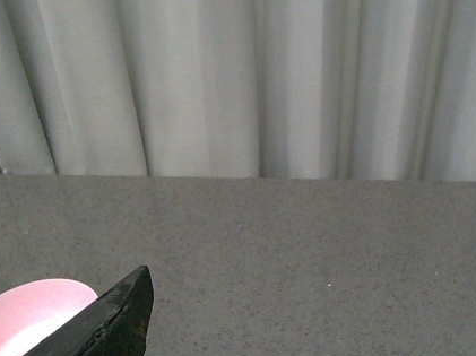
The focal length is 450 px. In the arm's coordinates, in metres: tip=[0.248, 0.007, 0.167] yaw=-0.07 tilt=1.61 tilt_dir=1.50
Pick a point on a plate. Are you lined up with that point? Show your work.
Plate: at (27, 312)
Spot straight below the gripper: below the picture
Gap right in the picture ≈ -0.268 m
Gap up in the picture ≈ 0.243 m
Picture right, in the arm's axes = (cos(yaw), sin(yaw)) = (cos(-0.07), sin(-0.07)) = (0.998, -0.070)
Picture up, in the arm's axes = (-sin(yaw), cos(yaw)) = (0.070, 0.998)
Move = gap right * picture right + gap up * picture up = -0.268 * (0.998, -0.070) + 0.243 * (0.070, 0.998) = (-0.250, 0.261) m
New position = tip + move = (0.248, 0.007) + (-0.250, 0.261) = (-0.002, 0.268) m
Length of the move = sqrt((-0.250)^2 + 0.261^2) = 0.361 m
Lined up (within 0.02 m)? 0.361 >= 0.02, so no
